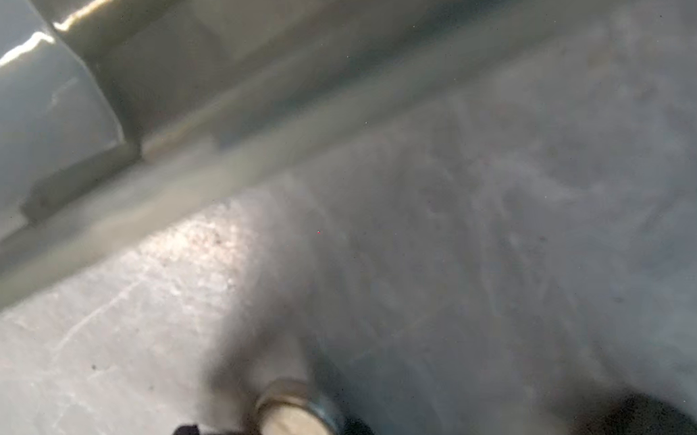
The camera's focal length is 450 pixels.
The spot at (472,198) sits 0.078 m from the camera.
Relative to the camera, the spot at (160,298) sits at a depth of 0.089 m.
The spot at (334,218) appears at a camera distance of 0.080 m.
